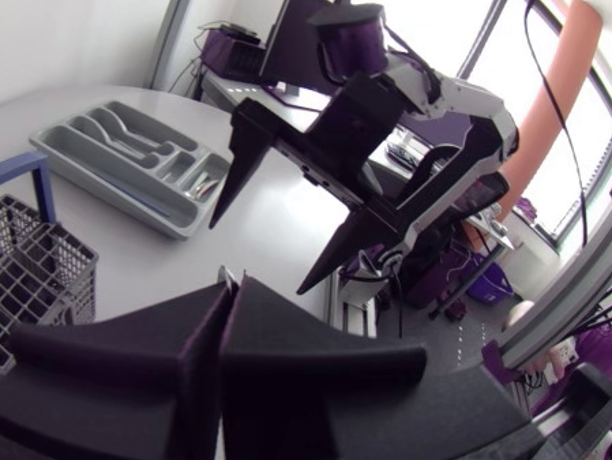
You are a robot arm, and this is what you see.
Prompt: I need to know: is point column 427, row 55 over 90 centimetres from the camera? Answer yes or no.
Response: Yes.

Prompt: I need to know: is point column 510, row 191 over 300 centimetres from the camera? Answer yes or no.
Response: No.

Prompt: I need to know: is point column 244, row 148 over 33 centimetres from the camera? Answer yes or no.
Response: No.

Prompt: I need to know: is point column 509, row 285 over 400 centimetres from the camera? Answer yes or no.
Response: No.

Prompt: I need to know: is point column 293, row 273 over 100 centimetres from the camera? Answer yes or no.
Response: No.

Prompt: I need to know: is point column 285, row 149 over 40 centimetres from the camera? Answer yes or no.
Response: No.

